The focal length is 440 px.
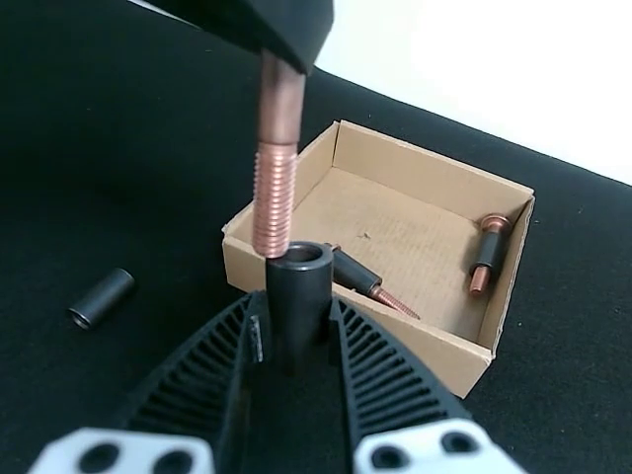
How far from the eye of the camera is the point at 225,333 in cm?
11.2

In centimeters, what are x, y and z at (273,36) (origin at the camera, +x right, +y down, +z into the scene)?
(-1.0, -3.6, 8.0)

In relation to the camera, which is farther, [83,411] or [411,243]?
[411,243]

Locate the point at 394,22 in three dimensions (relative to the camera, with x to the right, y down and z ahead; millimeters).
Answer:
(66, -210, 437)

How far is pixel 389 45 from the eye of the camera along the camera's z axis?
45.2 cm

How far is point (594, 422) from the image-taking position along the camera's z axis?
0.770 feet

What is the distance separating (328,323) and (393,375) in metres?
0.037

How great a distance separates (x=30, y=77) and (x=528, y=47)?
470mm

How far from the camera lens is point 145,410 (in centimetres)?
8.5

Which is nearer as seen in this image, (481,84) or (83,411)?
(83,411)

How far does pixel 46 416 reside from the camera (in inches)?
8.18

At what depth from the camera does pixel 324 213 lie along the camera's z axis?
33.6 centimetres

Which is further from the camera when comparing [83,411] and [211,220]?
[211,220]

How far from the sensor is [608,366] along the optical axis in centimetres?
26.3

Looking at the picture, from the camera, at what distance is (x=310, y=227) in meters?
0.323

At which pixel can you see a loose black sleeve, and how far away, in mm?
(100,297), 248 mm

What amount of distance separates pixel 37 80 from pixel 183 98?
141mm
